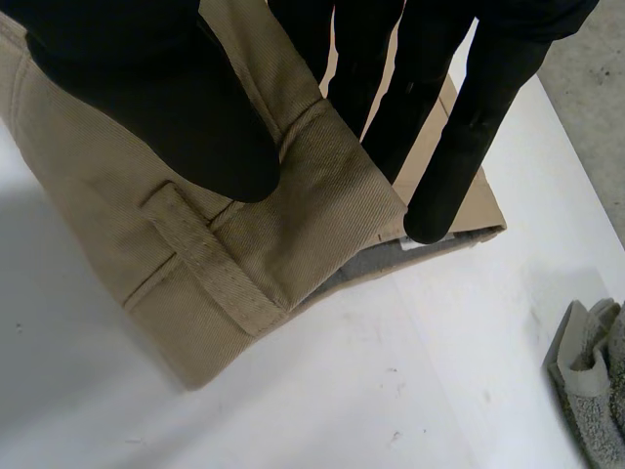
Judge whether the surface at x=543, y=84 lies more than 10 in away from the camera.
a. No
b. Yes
b
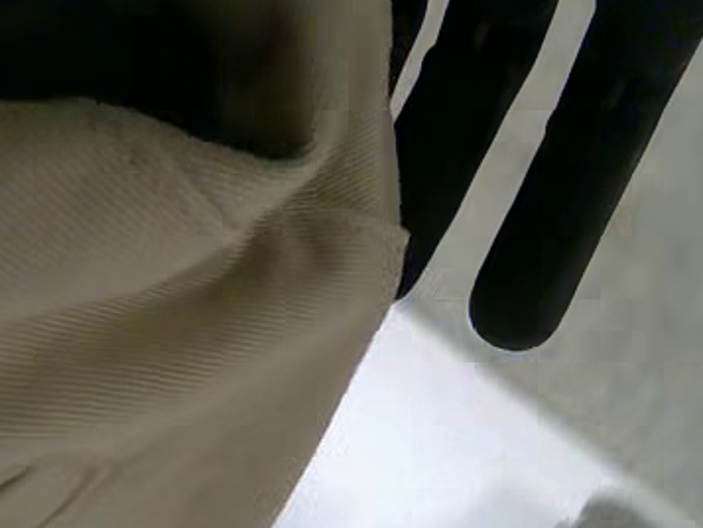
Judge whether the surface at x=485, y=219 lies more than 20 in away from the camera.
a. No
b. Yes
b
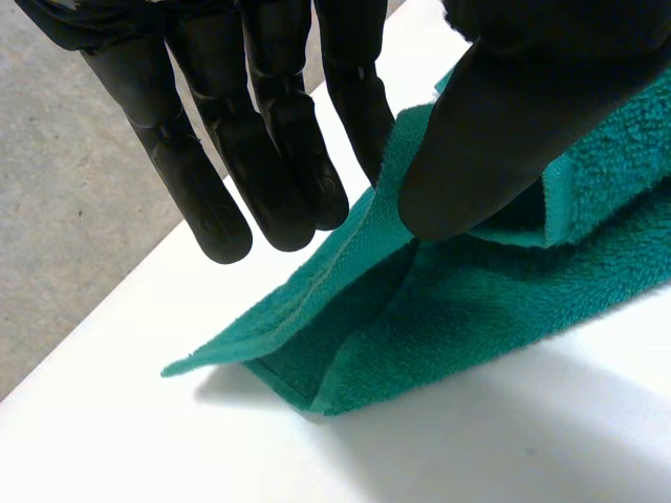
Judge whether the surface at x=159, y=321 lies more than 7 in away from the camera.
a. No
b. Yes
b
